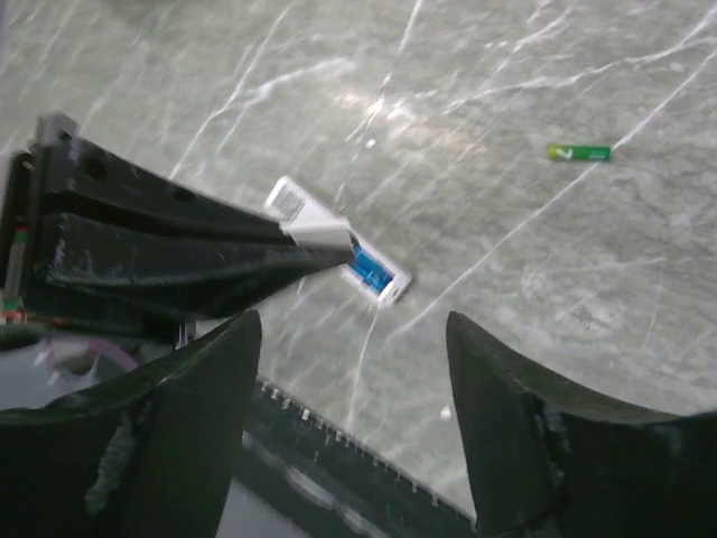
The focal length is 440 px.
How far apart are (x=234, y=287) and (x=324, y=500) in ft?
1.073

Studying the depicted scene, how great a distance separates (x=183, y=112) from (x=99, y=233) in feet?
1.171

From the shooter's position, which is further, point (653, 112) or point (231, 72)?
point (231, 72)

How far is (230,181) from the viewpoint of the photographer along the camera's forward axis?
1.450 feet

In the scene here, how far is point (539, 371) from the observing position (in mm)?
92

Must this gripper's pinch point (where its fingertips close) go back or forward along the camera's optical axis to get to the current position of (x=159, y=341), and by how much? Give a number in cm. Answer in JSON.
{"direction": "forward", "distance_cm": 3.7}

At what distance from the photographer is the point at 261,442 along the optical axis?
44.9 cm

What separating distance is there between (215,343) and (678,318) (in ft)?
1.101

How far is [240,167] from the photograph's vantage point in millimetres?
436

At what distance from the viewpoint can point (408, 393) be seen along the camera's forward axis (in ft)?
1.291

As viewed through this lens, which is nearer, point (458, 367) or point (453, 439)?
point (458, 367)

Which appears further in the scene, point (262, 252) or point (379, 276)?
point (379, 276)

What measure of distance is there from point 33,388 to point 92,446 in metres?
0.664

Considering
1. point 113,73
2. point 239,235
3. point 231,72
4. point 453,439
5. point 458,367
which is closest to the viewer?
point 458,367

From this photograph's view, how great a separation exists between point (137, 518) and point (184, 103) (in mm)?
460

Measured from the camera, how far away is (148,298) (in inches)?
6.53

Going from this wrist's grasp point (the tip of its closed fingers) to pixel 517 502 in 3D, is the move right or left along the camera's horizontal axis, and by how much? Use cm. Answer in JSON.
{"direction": "right", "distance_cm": 3.2}

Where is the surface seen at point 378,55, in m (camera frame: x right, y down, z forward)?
(0.010, -0.182, 0.379)

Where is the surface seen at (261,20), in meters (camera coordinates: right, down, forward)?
(-0.100, -0.233, 0.415)

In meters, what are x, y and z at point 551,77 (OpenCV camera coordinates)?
(0.141, -0.143, 0.333)

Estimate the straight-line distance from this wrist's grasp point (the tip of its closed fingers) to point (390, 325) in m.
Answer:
0.249

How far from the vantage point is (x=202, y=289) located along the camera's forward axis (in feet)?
0.584

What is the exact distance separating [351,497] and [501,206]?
0.303 m

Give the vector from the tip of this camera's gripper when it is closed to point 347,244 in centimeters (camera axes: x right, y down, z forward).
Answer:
(-0.3, -2.8, 5.6)

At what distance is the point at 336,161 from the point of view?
400 mm

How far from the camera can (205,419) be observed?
0.328 feet

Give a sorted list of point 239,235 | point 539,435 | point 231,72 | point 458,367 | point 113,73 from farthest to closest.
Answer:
point 113,73, point 231,72, point 239,235, point 458,367, point 539,435
